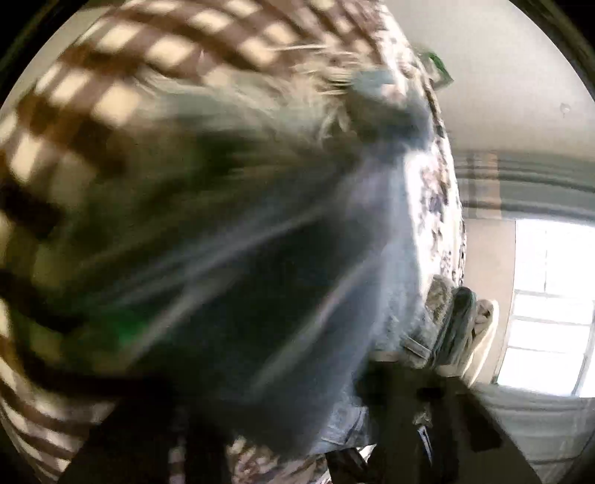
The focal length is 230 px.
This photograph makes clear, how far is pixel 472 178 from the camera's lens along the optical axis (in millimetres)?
1542

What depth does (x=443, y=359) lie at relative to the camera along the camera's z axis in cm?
42.0

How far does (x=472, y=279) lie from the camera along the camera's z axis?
1.46 metres

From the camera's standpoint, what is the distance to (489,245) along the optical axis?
4.667ft

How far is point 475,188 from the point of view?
151.3cm

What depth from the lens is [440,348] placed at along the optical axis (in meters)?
0.43

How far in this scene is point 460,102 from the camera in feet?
3.83

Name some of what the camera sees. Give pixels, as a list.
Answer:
- bright window [550, 305]
- pants [334, 260]
